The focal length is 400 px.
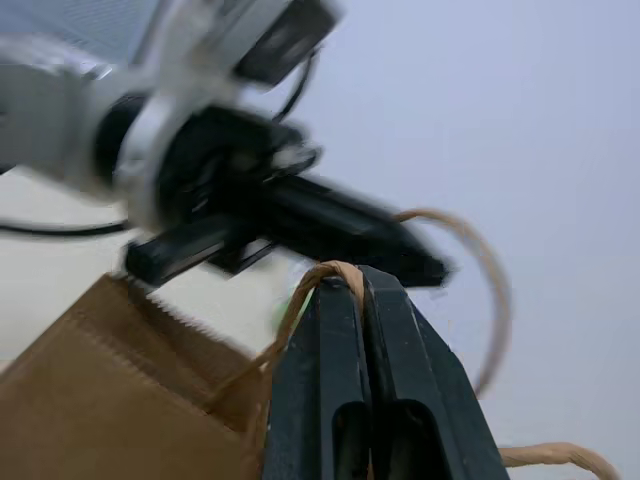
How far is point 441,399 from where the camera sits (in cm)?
5.9

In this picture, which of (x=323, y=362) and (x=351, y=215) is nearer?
(x=323, y=362)

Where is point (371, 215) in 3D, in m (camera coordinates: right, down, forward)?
(0.019, -0.008, 0.133)

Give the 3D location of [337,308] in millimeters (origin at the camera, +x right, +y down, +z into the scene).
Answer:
(4, 13, 74)

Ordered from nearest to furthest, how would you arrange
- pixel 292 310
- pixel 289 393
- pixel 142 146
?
pixel 289 393, pixel 292 310, pixel 142 146

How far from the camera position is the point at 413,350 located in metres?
0.065

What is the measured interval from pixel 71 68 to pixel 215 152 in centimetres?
6.6

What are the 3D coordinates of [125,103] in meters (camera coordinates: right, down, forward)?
(-0.070, -0.050, 0.146)

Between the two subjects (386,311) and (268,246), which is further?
(268,246)

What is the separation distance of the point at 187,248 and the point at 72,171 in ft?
0.239

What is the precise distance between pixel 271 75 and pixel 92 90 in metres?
0.068

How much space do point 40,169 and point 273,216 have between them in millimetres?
99

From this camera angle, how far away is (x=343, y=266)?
8.6cm

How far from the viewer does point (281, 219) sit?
0.145 metres

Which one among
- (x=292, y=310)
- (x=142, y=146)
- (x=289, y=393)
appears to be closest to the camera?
(x=289, y=393)

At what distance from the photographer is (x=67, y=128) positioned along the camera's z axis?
0.496 ft

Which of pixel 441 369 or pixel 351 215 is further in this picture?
pixel 351 215

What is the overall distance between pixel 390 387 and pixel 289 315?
45mm

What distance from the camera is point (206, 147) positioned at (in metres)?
0.141

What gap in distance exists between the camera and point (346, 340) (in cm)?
6.7

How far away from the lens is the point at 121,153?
0.471 feet

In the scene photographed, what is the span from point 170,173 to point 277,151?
3.9 centimetres

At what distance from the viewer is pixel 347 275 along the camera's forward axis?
8.4cm
